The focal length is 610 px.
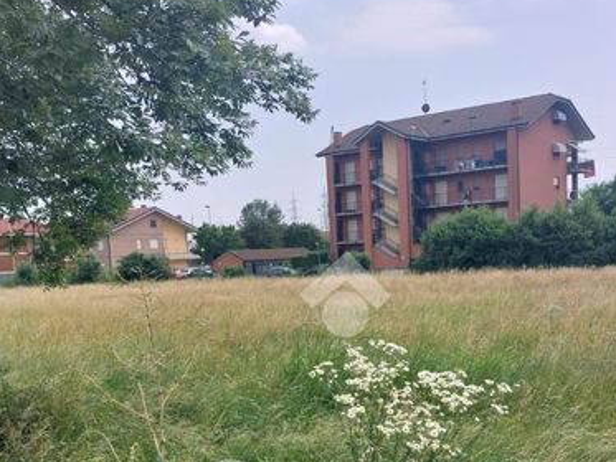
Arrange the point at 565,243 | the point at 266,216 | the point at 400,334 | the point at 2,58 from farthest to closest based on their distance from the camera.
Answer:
the point at 266,216 → the point at 565,243 → the point at 400,334 → the point at 2,58

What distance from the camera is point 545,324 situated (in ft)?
21.4

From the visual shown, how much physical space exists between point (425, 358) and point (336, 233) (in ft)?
133

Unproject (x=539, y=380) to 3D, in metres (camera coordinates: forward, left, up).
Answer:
(4.36, -1.74, -1.12)

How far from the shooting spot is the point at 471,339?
5.89m

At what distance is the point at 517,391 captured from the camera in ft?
13.6

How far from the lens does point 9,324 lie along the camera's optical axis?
8.68m

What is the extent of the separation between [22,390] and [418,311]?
17.4 feet

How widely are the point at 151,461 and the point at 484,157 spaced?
39289 millimetres

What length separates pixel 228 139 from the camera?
402cm

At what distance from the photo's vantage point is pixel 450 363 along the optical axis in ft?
15.8

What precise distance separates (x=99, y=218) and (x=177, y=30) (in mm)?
1354

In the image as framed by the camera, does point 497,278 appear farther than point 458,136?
No

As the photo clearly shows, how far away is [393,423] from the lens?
2231mm

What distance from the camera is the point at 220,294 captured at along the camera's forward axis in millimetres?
12008

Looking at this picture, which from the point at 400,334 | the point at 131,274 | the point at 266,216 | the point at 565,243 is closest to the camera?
the point at 131,274

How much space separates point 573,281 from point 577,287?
2.32 metres

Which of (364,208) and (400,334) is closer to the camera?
(400,334)

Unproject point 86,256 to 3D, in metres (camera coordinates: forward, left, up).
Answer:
(4.38, 1.55, -0.19)

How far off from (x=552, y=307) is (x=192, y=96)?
6.08m

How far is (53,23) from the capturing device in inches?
126

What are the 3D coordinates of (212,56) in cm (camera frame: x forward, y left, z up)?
(342, 51, 92)

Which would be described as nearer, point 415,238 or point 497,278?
point 497,278
